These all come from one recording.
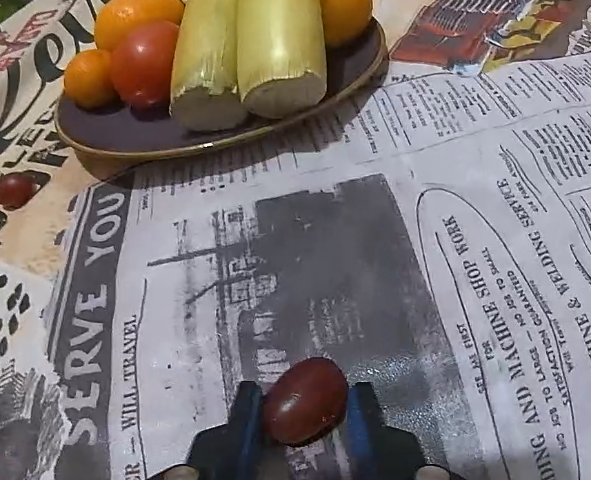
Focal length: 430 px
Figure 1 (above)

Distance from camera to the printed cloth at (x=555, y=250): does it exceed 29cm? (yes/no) No
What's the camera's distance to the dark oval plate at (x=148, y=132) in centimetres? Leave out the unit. 20.2
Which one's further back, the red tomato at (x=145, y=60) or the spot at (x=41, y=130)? spot at (x=41, y=130)
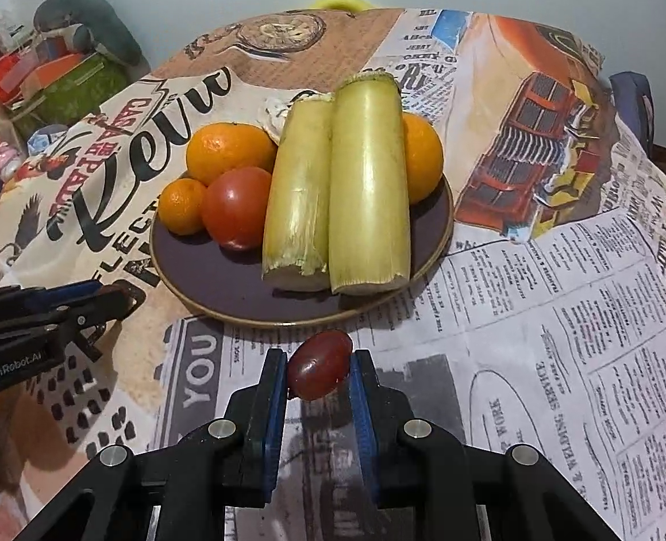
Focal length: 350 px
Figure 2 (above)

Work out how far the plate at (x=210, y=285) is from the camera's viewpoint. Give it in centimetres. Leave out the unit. 18.5
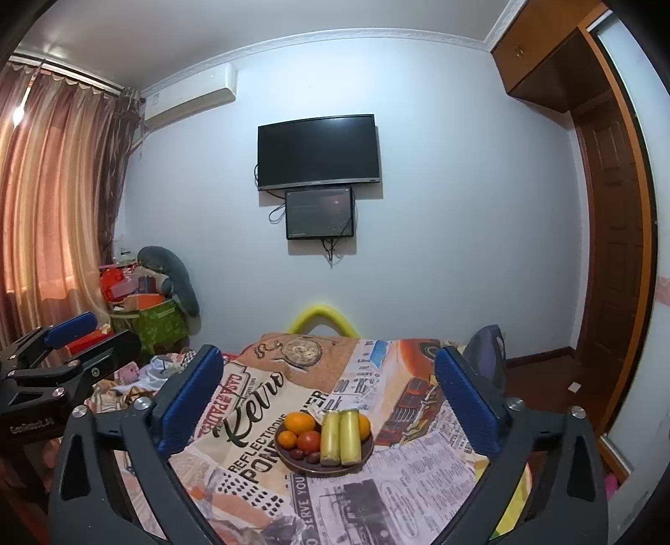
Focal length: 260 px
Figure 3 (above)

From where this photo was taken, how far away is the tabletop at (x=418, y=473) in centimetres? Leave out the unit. 33.7
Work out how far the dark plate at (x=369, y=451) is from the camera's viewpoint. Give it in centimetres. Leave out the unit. 40.0
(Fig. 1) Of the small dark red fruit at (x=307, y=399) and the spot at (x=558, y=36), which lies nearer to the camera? small dark red fruit at (x=307, y=399)
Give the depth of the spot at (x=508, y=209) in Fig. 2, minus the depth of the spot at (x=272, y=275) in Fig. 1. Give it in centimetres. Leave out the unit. 6.3
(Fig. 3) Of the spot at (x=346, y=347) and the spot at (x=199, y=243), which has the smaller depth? spot at (x=346, y=347)
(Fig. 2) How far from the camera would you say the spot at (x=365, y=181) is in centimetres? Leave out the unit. 15.0
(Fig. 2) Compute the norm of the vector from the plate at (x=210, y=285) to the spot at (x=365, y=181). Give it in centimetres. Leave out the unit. 10.0
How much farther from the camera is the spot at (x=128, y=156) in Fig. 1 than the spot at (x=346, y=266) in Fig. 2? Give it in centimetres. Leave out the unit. 2.5
